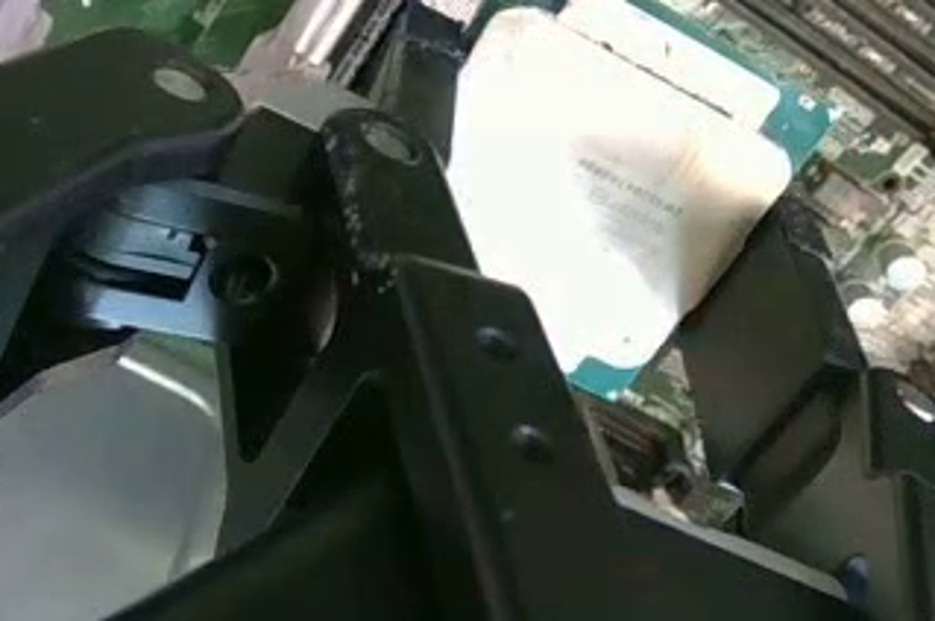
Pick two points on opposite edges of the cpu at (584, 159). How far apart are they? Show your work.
Physical size ≈ 4.3 cm
Edges: (460, 66), (725, 265)
Size in pixels = √((725 - 460)² + (265 - 66)²) = 331 px
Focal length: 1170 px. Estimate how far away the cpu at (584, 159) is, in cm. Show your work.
Depth = focal length · physical size / size in pixels = 1170 · 4.3 / 331 = 15.2 cm
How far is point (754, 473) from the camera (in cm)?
13.2
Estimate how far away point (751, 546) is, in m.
0.095
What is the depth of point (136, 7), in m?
0.224
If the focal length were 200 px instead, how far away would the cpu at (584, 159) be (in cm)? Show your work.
Depth = focal length · physical size / size in pixels = 200 · 4.3 / 331 = 2.6 cm
